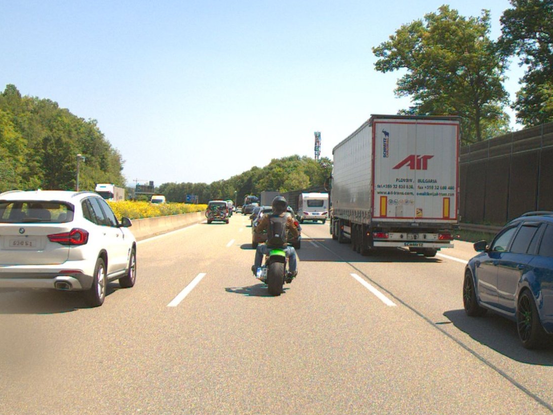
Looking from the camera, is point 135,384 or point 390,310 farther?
point 390,310

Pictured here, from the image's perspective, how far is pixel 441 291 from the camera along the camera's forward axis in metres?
14.9

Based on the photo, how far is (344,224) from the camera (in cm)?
3329

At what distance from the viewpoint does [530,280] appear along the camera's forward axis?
9.03 meters

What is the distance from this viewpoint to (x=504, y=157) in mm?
39802

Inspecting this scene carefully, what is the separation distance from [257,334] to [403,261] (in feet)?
45.2

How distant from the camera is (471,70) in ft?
241

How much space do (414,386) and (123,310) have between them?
6.00m

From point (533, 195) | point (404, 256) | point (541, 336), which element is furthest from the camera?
point (533, 195)

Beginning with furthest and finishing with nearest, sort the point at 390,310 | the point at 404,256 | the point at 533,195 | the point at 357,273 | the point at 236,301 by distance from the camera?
the point at 533,195
the point at 404,256
the point at 357,273
the point at 236,301
the point at 390,310

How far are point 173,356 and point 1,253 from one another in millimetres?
3502

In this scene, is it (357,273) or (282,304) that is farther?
(357,273)

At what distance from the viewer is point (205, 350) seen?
8.62 meters

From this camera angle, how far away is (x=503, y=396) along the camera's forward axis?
6532 mm

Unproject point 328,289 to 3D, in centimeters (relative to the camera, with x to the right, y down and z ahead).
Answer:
(98, 147, 1510)

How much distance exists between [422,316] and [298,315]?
5.80ft

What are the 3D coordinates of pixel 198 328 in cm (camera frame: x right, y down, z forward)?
(-99, 146, 1018)

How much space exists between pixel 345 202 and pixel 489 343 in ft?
72.2

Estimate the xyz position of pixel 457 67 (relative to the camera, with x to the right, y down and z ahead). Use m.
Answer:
(16.89, -12.43, 74.52)

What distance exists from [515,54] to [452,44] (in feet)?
20.8

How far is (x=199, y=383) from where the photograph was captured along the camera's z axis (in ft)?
22.9

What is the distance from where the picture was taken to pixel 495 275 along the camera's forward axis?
33.1 feet

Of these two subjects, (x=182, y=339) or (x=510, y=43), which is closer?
(x=182, y=339)
